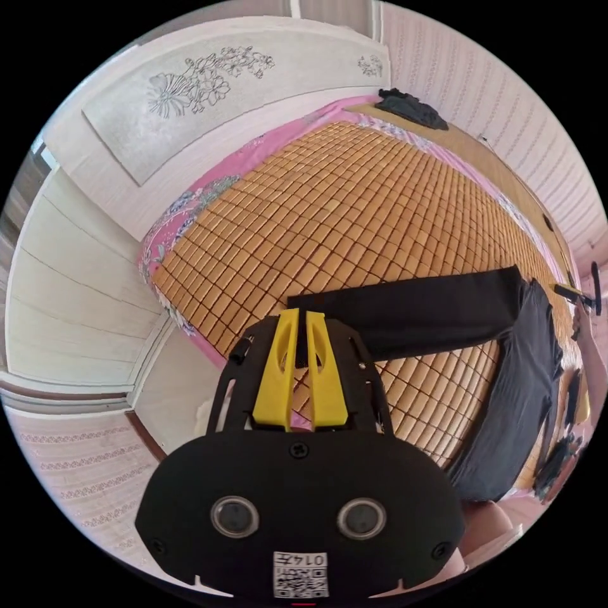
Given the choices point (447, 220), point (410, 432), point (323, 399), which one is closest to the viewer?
point (323, 399)

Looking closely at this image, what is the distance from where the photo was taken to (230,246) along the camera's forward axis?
1.030 feet

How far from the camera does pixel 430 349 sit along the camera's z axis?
0.801 ft

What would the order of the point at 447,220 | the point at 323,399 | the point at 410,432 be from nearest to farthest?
the point at 323,399 < the point at 410,432 < the point at 447,220

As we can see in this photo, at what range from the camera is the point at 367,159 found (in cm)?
36.4

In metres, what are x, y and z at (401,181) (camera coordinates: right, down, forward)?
(0.243, -0.325, 0.341)

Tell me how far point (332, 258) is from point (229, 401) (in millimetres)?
274

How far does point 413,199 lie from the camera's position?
0.323 meters

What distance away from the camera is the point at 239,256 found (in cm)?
30.5

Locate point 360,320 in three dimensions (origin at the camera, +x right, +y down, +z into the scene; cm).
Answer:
(8.2, 1.5, 26.1)

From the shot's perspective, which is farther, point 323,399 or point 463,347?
point 463,347

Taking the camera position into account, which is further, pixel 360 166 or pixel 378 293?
pixel 360 166

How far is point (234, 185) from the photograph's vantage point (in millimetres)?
360

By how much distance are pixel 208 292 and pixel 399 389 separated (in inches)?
14.23

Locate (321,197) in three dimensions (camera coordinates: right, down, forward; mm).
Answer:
(33, -238, 331)

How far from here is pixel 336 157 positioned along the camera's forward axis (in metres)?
0.369

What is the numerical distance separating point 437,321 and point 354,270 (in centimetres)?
16.7

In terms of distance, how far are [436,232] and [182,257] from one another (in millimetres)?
547

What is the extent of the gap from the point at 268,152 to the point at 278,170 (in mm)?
115

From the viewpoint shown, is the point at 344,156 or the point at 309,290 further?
the point at 344,156

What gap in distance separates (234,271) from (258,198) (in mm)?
183

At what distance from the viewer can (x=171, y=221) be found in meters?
0.348

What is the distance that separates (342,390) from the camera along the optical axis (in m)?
0.070
